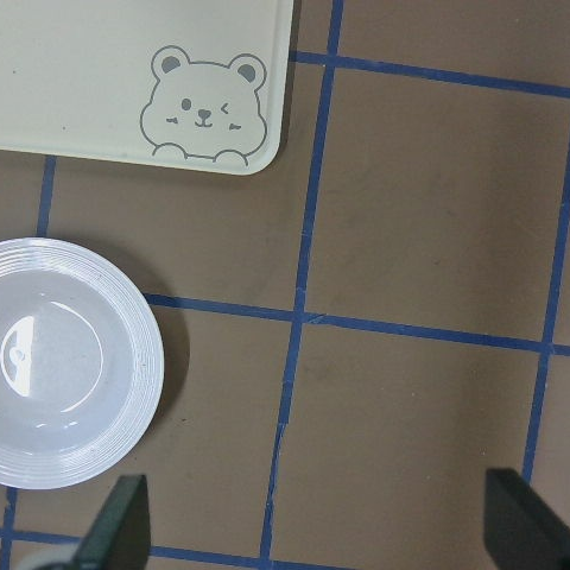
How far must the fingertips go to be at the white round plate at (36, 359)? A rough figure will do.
0.41 m
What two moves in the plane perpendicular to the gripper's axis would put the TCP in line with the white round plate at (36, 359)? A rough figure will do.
0.23 m left, 0.05 m down
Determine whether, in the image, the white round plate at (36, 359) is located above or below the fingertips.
above
